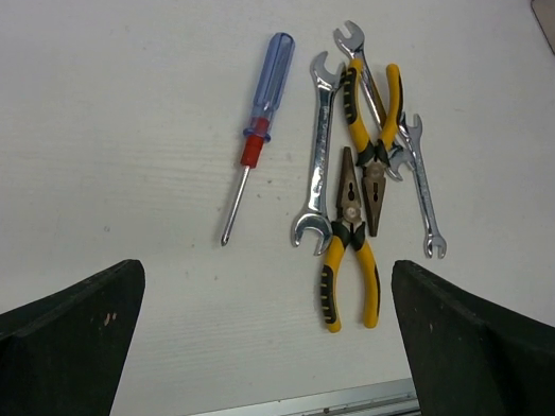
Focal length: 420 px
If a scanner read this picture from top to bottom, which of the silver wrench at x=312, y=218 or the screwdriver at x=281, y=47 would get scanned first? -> The screwdriver.
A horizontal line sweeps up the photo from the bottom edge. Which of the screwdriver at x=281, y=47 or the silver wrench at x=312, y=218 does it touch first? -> The silver wrench.
